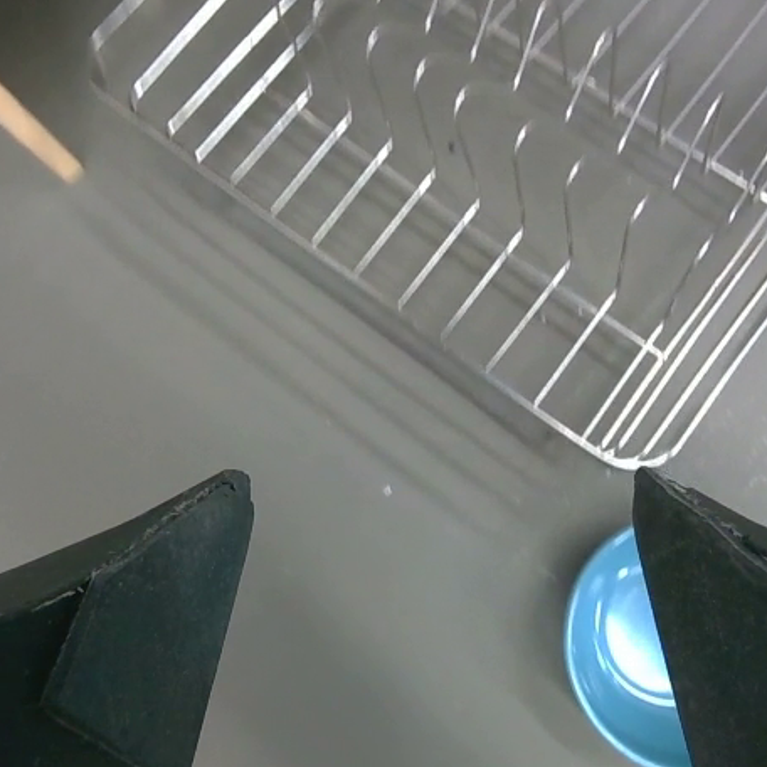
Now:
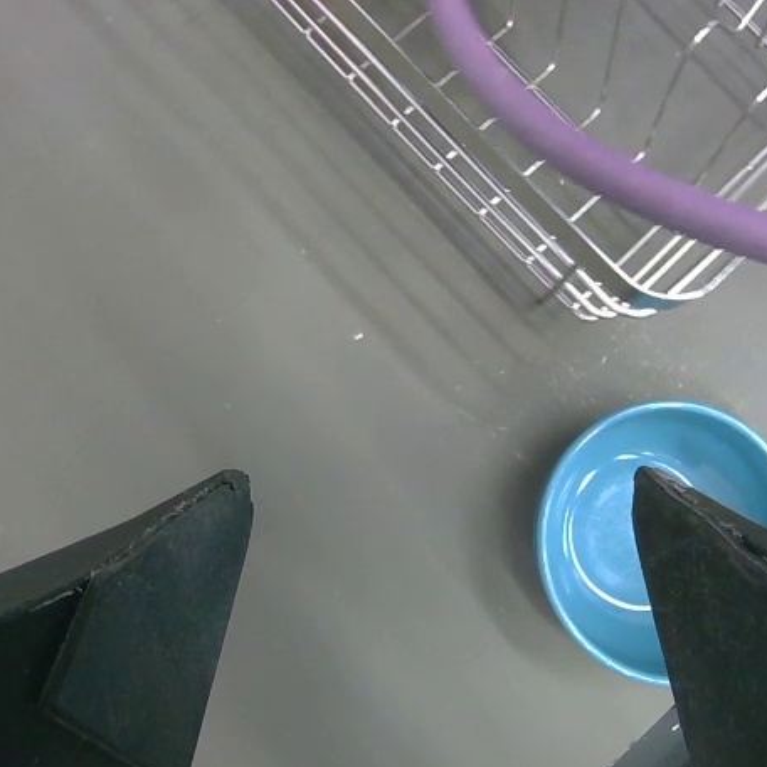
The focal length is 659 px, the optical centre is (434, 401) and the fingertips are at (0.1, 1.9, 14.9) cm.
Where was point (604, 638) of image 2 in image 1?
[634, 733]
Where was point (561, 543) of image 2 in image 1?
[589, 644]
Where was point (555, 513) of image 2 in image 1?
[581, 616]
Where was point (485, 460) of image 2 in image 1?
[512, 578]
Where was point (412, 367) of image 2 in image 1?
[439, 507]
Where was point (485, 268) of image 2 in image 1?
[496, 412]
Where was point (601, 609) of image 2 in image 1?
[631, 704]
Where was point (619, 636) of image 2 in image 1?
[650, 731]
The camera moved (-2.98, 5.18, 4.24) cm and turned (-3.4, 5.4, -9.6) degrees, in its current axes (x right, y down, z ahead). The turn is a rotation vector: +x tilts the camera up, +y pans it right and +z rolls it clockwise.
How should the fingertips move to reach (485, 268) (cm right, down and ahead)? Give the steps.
Same point in image 1: (496, 412)
Lens distortion: small
Without the rotation = (496, 412) rotated by (3.4, -5.4, 9.6) degrees = (435, 378)
Disparity in y = 378 - 268 = 110 px
Pixels from centre = 378 - 401 = -23 px
Depth = (focal length · move down - pixels from centre · move ahead) / disparity = (659 · 5.18 - (-23) · 4.24) / 110 = (3413.62 - (-97.52)) / 110 = 3511.14 / 110 = 31.9 cm
Right of the camera = (x - centre x) · depth / focal length = (485 - 434) · 31.9 / 659 = 2.5 cm
Down from the camera = (y - centre y) · depth / focal length = (268 - 401) · 31.9 / 659 = -6.4 cm
Offset = (right, down, depth) - fingertips = (2.5, -6.4, 31.9) - (0.1, 1.9, 14.9) = (2.4, -8.3, 17.0) cm
If I closed now, would that point be between the fingertips? no
